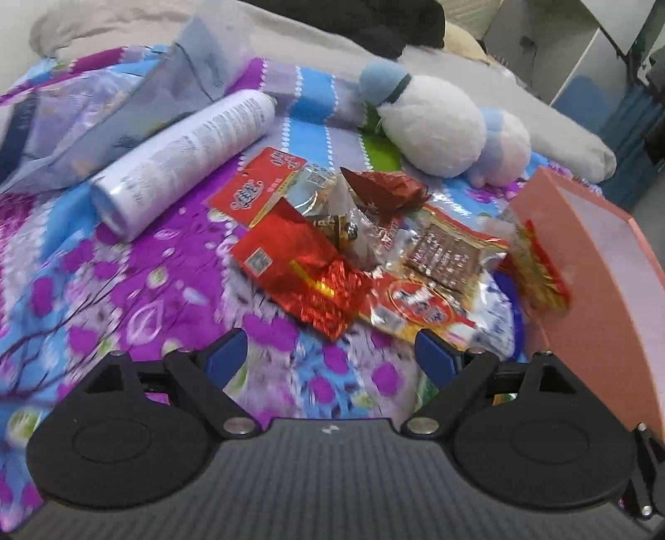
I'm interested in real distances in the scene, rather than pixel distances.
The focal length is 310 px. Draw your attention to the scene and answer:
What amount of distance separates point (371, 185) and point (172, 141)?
172 millimetres

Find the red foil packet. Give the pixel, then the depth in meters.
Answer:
[308,274], 0.213 meters

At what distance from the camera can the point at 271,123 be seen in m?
0.32

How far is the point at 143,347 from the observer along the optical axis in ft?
0.52

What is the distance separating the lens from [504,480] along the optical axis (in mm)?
40

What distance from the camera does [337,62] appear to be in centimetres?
39.1

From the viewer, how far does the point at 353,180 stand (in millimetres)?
269

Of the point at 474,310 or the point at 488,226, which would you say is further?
the point at 488,226

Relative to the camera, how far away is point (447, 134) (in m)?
0.32

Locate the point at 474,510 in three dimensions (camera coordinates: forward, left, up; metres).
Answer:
(0.035, -0.024, -0.042)

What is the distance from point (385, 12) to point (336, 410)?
814 millimetres

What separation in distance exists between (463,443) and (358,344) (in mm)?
175

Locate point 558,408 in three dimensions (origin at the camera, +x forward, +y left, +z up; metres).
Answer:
(0.055, -0.055, -0.036)

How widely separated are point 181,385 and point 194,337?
10.3cm

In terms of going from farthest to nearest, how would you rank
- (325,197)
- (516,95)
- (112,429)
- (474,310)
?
1. (516,95)
2. (325,197)
3. (474,310)
4. (112,429)

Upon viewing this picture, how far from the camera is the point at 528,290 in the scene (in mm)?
247

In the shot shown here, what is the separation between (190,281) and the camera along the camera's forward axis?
19.4 centimetres

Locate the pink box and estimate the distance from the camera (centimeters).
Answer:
[590,291], 19.2 centimeters

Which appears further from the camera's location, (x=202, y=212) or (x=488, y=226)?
(x=488, y=226)

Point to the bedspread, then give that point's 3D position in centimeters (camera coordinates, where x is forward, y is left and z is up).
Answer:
[125, 291], at (17.3, 13.7, -2.0)

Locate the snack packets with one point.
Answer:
[374, 249]
